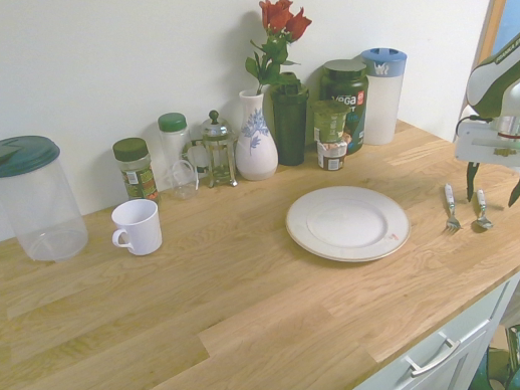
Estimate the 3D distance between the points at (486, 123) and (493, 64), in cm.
20.6
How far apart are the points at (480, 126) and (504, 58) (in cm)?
22.7
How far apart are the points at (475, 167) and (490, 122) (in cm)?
10.1
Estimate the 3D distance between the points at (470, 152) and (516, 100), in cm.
19.7
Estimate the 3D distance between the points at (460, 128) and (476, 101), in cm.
16.6
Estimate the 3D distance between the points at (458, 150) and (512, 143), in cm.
10.2
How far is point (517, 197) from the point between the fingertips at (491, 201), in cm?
5.2
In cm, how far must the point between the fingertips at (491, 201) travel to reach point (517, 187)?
6.2
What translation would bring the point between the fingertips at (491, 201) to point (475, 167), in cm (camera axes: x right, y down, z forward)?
-5.3, -7.2, -3.7
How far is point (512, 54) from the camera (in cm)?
57.9
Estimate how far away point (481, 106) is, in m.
0.666
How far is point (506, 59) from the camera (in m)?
0.593
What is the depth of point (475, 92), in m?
0.667
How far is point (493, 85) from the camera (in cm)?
62.7
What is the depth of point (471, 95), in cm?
67.9
